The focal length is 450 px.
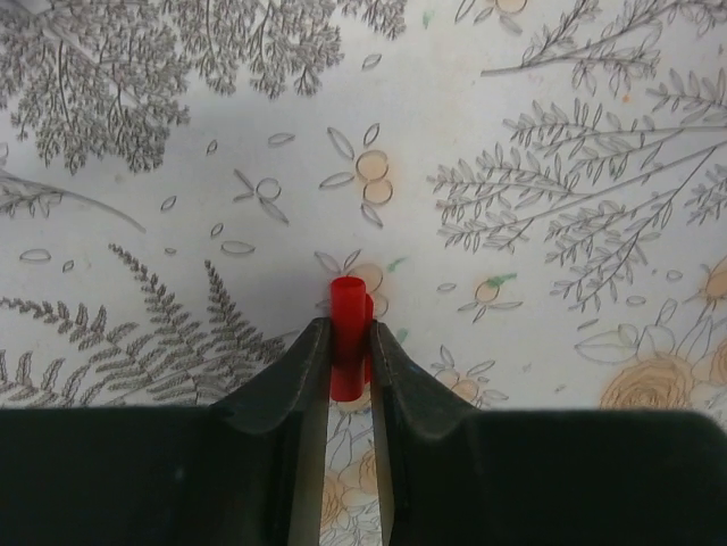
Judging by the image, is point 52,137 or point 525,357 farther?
point 525,357

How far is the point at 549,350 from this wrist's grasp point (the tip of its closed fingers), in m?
0.07

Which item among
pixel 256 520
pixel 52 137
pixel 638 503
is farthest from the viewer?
pixel 52 137

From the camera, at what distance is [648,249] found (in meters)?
0.15

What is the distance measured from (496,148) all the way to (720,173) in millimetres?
78

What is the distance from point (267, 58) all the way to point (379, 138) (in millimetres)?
37

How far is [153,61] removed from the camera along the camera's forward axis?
117 mm

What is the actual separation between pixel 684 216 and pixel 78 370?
211 mm

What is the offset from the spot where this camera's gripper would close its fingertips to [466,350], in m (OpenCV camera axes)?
(0.042, 0.009, 0.011)

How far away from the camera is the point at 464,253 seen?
146 mm

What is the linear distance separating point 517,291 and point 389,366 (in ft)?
0.24

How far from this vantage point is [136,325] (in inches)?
5.67

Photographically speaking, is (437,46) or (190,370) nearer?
(437,46)

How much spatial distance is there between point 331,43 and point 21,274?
11.5cm

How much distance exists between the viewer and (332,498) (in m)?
0.18

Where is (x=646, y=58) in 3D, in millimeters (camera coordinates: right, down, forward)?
(86, -64, 129)

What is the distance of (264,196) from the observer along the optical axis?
5.22 inches

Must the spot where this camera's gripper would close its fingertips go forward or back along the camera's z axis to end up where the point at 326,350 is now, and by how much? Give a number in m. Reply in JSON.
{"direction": "back", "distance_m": 0.028}

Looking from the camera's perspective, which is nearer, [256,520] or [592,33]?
[256,520]

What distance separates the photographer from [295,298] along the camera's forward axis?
14.6 centimetres

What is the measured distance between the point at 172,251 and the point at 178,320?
23mm

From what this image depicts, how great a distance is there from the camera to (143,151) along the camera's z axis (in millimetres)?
125

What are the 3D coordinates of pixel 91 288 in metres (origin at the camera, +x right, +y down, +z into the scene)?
(-0.082, 0.003, 0.138)

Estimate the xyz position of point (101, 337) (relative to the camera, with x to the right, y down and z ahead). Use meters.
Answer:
(-0.082, 0.020, 0.144)

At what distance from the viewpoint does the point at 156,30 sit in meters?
0.11

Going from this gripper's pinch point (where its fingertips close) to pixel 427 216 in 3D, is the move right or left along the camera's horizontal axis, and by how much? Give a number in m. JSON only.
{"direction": "right", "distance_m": 0.024}

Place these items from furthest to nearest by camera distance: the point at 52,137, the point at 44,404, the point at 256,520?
the point at 44,404, the point at 52,137, the point at 256,520
